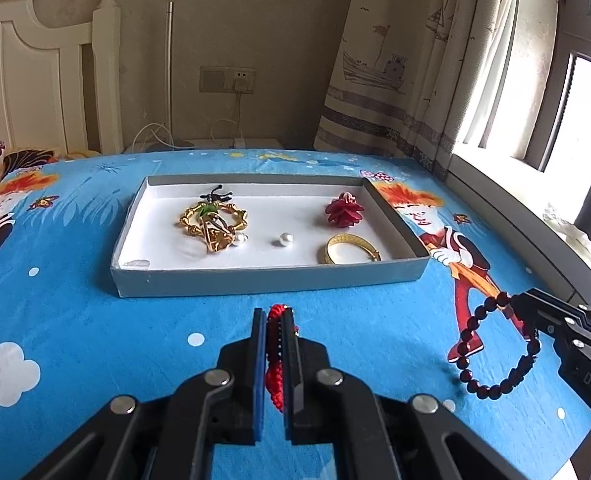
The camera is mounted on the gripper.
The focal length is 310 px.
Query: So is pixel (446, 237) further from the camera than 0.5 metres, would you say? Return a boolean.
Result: false
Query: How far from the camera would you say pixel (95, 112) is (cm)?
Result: 74.9 centimetres
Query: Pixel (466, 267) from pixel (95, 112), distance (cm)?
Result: 102.9 centimetres
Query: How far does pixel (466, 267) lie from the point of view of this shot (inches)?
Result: 13.1 inches
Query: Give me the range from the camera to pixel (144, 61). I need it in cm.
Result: 73.8 centimetres
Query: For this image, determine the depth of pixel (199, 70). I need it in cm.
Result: 81.1 centimetres
